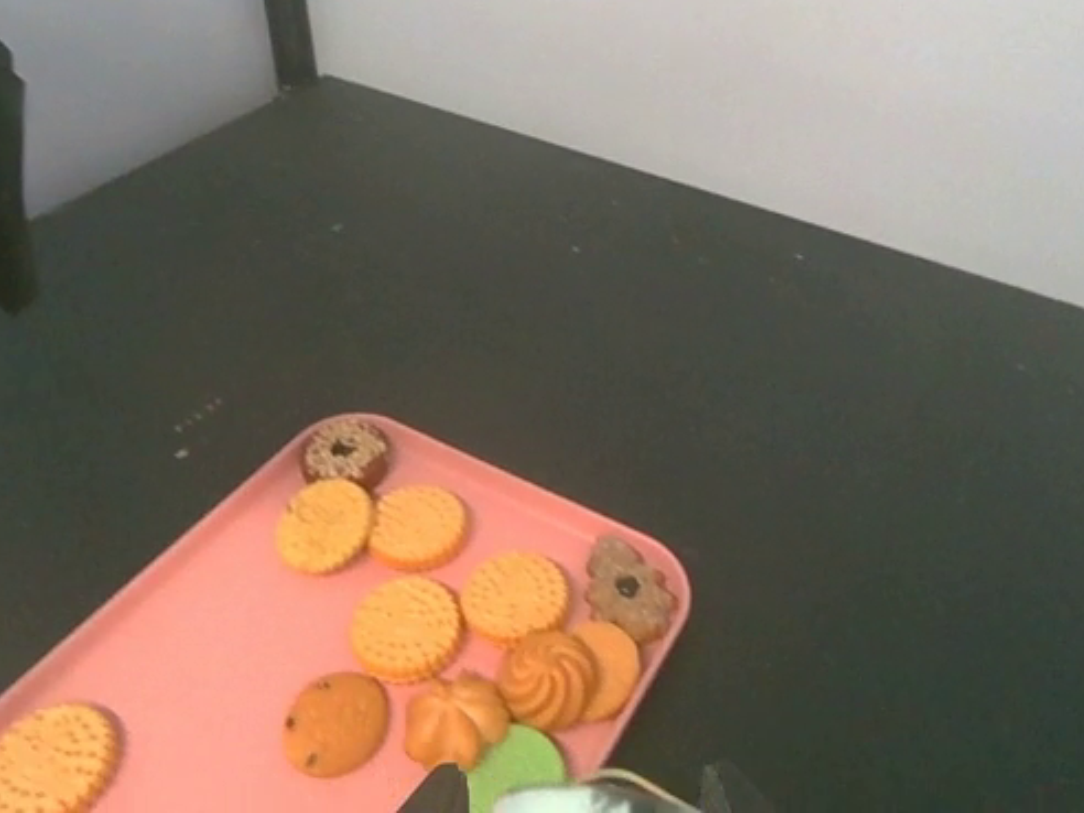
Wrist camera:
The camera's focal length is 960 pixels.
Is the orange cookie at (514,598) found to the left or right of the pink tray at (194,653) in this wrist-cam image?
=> right
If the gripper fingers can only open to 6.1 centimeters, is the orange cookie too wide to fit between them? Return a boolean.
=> false
